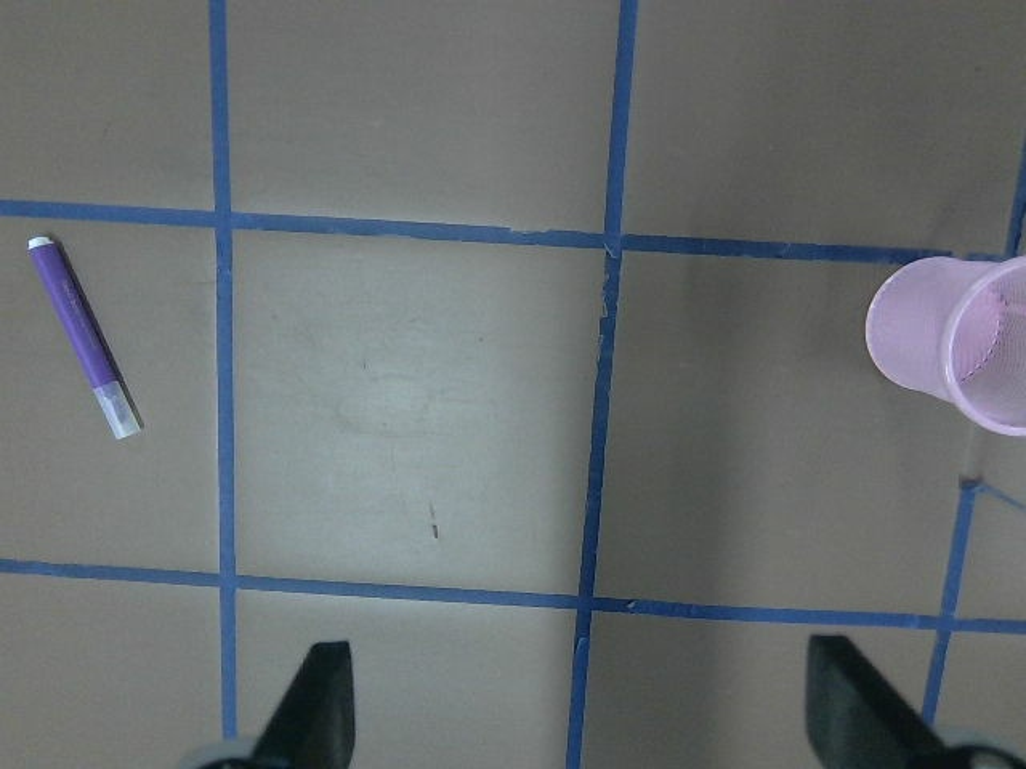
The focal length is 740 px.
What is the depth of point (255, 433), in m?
0.48
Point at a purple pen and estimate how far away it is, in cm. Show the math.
Position in the image: (44, 252)
Opposite edges: (37, 235), (130, 434)
Apparent span = √((130 − 37)² + (434 − 235)²) = 220 px
True span ≈ 13.4 cm
Distance from the camera = focal length × true span ÷ apparent span = 740 × 13.4 ÷ 220 = 45.1 cm
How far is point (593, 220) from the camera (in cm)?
45.3
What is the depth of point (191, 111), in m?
0.45
